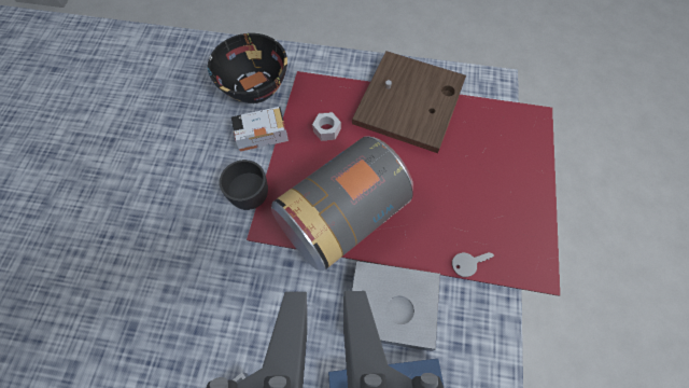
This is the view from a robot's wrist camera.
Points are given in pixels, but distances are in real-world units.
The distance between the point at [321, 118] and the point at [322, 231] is 15.8 cm.
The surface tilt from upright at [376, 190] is 57°.
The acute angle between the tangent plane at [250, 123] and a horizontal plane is 0°.
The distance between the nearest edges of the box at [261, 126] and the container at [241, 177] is 2.8 cm.
